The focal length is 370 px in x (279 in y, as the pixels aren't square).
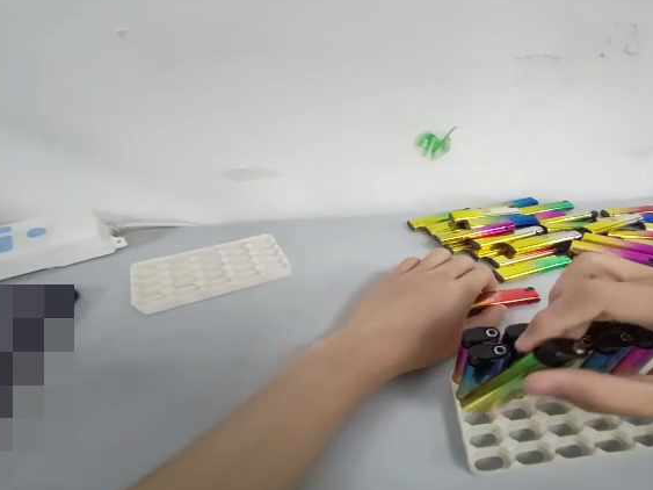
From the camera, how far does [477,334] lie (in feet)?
0.573

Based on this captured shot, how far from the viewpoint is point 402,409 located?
8.80 inches

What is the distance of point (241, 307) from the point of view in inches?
13.00

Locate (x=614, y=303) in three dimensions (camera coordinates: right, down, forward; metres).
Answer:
(0.100, 0.027, 0.107)

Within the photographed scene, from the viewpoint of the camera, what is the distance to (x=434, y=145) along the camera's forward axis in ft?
1.238

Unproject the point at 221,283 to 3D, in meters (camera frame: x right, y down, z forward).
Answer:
(-0.081, 0.044, 0.353)

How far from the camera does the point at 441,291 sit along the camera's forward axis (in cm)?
22.9

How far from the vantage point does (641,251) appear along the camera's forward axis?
0.282 m

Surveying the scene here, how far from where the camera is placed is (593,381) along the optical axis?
112 millimetres

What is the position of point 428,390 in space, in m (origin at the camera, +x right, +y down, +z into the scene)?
(0.065, 0.125, 0.227)

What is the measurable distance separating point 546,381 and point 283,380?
143 mm

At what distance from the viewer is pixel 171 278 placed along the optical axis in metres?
0.368

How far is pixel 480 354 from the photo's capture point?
0.542ft
